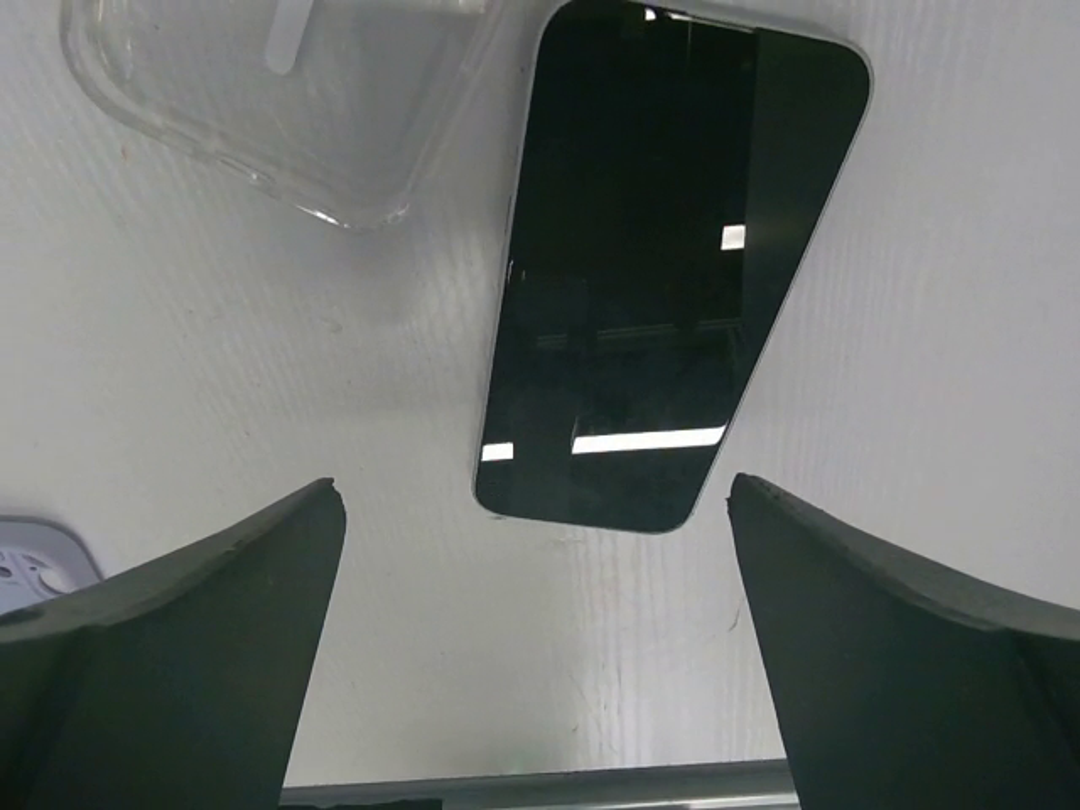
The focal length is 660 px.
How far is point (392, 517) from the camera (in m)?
0.22
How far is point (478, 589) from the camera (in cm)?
24.5
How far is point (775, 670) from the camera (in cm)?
12.2
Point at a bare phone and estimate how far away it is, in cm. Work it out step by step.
Position in the image: (667, 270)
Endpoints: (510, 248), (785, 294)
Size in pixels = sqrt((785 - 510)**2 + (294 - 248)**2) = 279 px
Physical size ~ 7.1 cm
Distance = focal length * physical size / size in pixels = 660 * 7.1 / 279 = 16.8 cm
